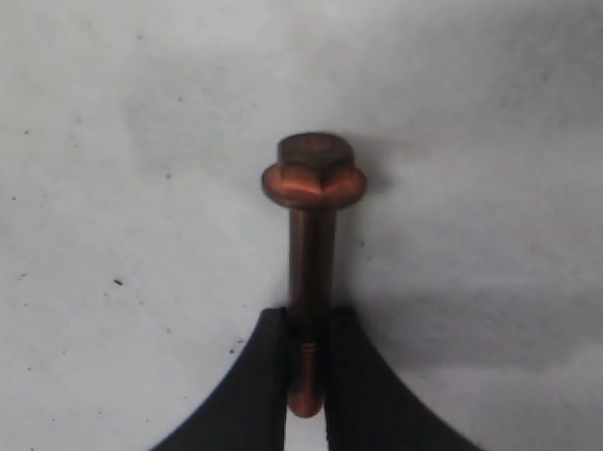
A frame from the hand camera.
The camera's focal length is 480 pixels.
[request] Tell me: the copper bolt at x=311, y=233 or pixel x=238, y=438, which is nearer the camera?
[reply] pixel x=238, y=438
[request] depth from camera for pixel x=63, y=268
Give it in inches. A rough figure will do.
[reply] 5 in
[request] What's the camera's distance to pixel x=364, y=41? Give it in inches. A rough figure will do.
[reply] 3 in
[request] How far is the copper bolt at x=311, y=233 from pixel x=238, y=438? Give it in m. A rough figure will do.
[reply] 0.04 m
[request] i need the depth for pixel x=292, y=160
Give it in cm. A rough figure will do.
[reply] 9 cm
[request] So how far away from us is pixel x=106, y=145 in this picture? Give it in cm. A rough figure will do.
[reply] 11 cm
